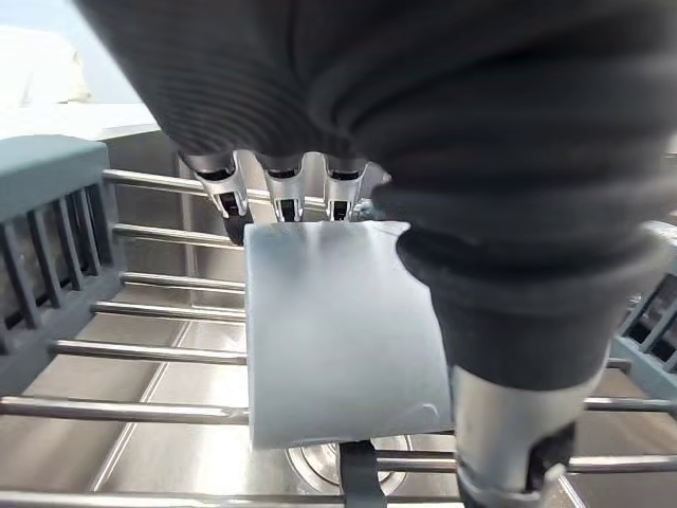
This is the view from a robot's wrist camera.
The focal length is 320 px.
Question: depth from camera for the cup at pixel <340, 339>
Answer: 0.111 metres.

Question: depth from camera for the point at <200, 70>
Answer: 0.063 metres.

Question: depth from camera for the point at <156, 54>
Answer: 0.061 metres.

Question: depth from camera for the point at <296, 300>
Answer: 0.114 metres.

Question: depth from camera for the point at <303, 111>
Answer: 0.072 metres.

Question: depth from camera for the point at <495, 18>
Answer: 0.039 metres.

